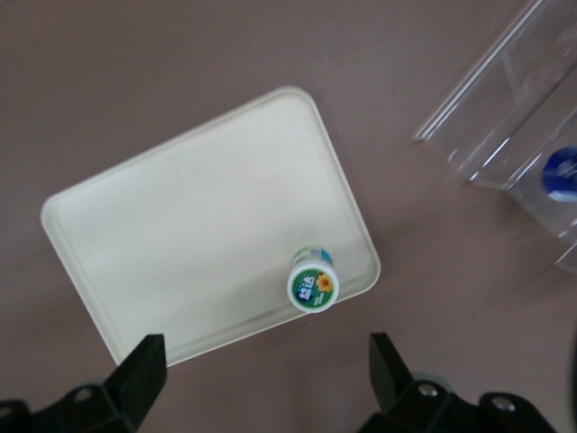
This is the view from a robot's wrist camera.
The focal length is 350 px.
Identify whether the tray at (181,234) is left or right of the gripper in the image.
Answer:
Left.
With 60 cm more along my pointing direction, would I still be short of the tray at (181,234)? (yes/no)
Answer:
No.
